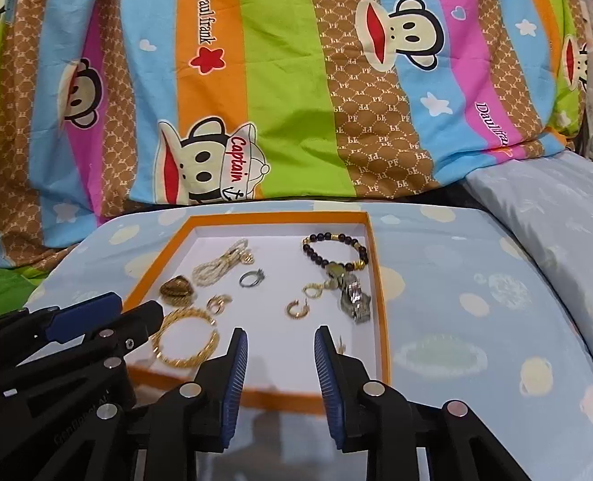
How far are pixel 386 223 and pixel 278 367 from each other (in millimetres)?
220

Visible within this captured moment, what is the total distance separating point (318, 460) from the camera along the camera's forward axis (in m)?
0.123

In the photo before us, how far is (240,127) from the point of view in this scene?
461 millimetres

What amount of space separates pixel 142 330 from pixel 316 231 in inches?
8.80

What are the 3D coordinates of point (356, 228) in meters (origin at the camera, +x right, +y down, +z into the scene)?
(0.065, -0.014, 0.303)

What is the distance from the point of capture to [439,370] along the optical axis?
163 millimetres

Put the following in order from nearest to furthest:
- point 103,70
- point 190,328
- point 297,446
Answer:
point 297,446 < point 190,328 < point 103,70

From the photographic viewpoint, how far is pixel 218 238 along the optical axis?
0.327 m

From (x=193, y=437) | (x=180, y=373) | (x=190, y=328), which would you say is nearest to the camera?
(x=193, y=437)

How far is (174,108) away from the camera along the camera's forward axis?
0.438 metres

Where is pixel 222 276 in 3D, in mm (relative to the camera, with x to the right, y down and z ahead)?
(-74, 35, 271)

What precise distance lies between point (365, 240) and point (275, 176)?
0.772ft

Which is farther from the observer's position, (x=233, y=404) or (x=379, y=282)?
(x=379, y=282)

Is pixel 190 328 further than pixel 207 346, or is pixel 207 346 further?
pixel 190 328

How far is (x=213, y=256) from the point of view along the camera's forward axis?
11.83 inches

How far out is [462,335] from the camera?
184 mm

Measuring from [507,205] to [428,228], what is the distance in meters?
0.125

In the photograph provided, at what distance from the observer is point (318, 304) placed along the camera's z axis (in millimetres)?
231

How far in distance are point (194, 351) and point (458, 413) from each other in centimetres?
19.0

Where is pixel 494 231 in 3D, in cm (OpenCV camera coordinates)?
(25.9, -1.9, 30.1)

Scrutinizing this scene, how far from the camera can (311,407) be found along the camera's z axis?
5.56 inches

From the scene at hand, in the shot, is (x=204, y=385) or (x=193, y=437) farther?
(x=204, y=385)

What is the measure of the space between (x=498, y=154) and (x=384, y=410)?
0.524 m
